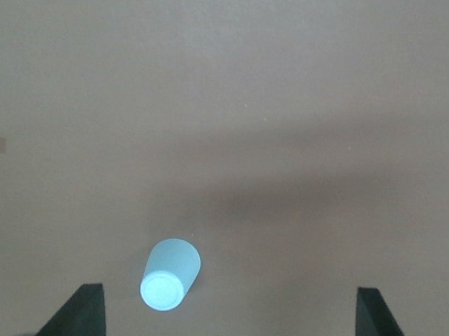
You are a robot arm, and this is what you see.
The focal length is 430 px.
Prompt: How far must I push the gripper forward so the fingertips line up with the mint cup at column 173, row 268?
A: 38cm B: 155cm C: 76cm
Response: A

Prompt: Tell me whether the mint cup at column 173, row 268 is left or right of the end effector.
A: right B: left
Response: B

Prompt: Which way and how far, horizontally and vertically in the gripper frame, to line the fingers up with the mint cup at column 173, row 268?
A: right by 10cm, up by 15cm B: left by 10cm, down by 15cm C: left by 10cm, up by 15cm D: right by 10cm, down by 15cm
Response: B

